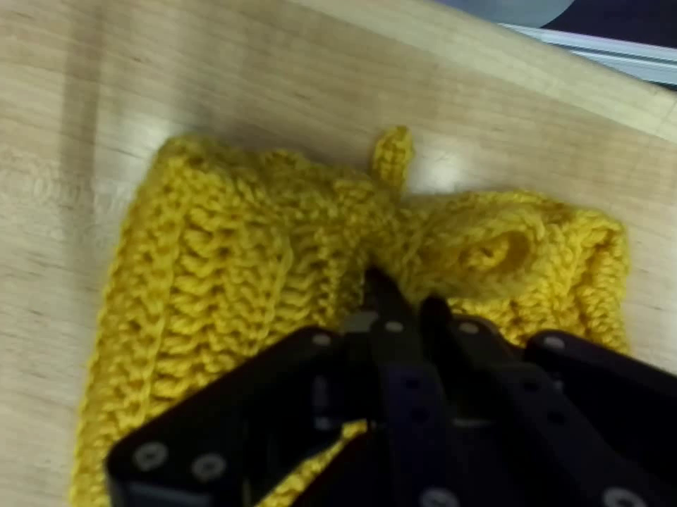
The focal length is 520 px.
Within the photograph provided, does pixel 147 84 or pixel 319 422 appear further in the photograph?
pixel 147 84

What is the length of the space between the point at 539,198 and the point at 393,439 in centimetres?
14.3

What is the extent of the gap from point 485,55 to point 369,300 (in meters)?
0.106

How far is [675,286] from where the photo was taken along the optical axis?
0.215 metres

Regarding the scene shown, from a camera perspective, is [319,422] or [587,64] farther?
[587,64]

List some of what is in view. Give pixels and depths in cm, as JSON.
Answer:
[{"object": "yellow cloth", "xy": [190, 295], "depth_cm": 15.2}]

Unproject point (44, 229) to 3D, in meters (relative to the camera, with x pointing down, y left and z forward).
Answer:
(-0.008, 0.102, 0.174)

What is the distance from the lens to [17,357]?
0.175m

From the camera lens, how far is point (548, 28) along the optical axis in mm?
369

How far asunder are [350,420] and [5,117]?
152mm

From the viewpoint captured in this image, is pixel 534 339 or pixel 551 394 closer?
pixel 551 394

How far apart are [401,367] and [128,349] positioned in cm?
8.8

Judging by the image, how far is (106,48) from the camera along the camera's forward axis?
6.87 inches

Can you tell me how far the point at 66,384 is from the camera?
0.583 feet

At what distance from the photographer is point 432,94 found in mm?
194

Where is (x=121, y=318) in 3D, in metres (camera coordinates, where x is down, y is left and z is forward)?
(0.020, 0.065, 0.153)

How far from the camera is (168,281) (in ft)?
0.493

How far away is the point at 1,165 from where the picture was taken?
0.562 ft
